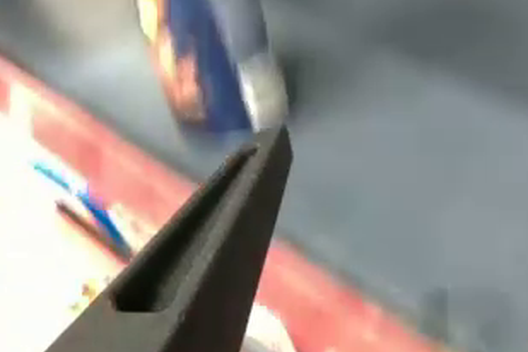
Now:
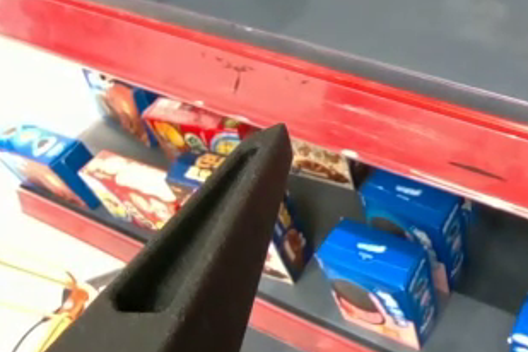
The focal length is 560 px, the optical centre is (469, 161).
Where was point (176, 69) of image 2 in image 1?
hidden
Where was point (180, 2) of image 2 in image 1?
hidden
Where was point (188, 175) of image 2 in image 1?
hidden
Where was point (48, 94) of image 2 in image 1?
hidden
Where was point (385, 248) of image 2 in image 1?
out of view
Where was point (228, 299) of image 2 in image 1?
on the gripper
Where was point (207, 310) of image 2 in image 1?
on the gripper
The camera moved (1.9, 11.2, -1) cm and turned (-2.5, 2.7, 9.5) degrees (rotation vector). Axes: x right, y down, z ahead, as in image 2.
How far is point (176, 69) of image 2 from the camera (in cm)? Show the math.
Same point in image 1: hidden, so can't triangulate
Depth ≈ 31.3 cm
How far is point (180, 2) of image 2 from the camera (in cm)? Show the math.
Same point in image 1: hidden, so can't triangulate
Depth ≈ 31.4 cm
